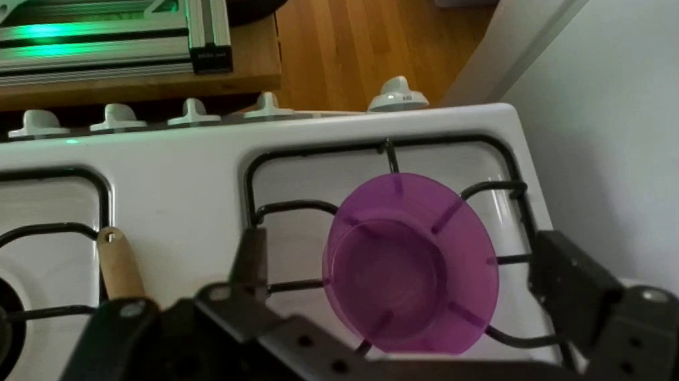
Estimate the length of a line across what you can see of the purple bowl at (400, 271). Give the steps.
Actual size ≈ 12.0 cm
Edges: (322, 261), (497, 265)
Size in pixels = sqrt((497 - 322)^2 + (265 - 261)^2) = 175 px
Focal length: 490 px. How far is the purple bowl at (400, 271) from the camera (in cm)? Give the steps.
Distance = focal length * actual size / size in pixels = 490 * 12.0 / 175 = 33.6 cm
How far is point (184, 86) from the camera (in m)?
0.481
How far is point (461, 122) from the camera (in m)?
0.426
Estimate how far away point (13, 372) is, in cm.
35.1
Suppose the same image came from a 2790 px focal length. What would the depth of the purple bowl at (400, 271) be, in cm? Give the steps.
Distance = focal length * actual size / size in pixels = 2790 * 12.0 / 175 = 191.3 cm
